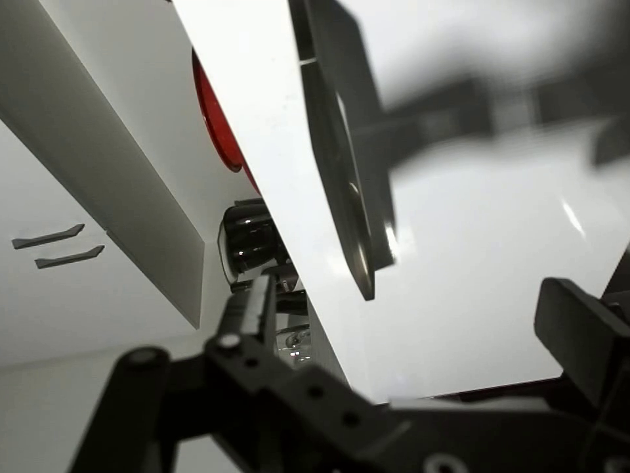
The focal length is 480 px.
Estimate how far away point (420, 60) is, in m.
0.179
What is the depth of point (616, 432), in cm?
7.9
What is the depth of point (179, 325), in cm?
140.4
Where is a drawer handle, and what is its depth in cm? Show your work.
Location: (42, 261)
Edge pixels: (36, 264), (101, 250)
Apparent size = √((101 − 36)² + (264 − 250)²) = 66 px
Physical size ≈ 15.6 cm
Depth = focal length × physical size ÷ apparent size = 480 × 15.6 ÷ 66 = 113.5 cm
